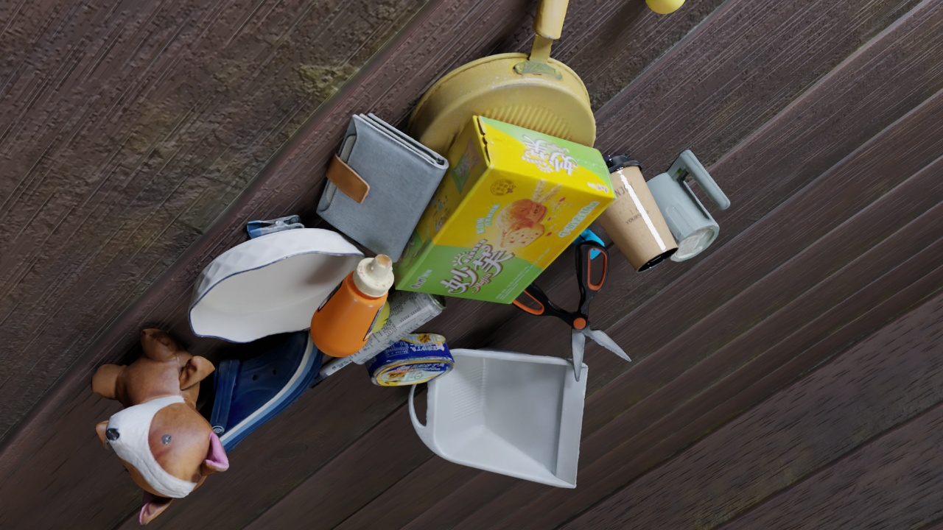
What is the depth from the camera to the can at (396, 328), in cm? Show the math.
Edges: (350, 359), (442, 297)
Actual size across the line of sight ≈ 15.0 cm
Size in pixels = √((442 - 350)² + (359 - 297)²) = 111 px
Focal length ≈ 680 px
Distance = focal length · actual size / size in pixels = 680 · 15.0 / 111 = 91.9 cm
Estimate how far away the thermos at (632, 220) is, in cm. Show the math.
Edges: (604, 157), (655, 264)
Actual size across the line of sight ≈ 15.4 cm
Size in pixels = √((655 - 604)² + (264 - 157)²) = 119 px
Distance = focal length · actual size / size in pixels = 680 · 15.4 / 119 = 88.0 cm
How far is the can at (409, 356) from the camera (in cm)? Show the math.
Edges: (370, 377), (448, 345)
Actual size across the line of sight ≈ 12.9 cm
Size in pixels = √((448 - 370)² + (377 - 345)²) = 84 px
Distance = focal length · actual size / size in pixels = 680 · 12.9 / 84 = 104.4 cm
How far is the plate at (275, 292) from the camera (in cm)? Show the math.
Edges: (191, 297), (362, 259)
Actual size across the line of sight ≈ 19.3 cm
Size in pixels = √((362 - 191)² + (297 - 259)²) = 175 px
Distance = focal length · actual size / size in pixels = 680 · 19.3 / 175 = 75.0 cm
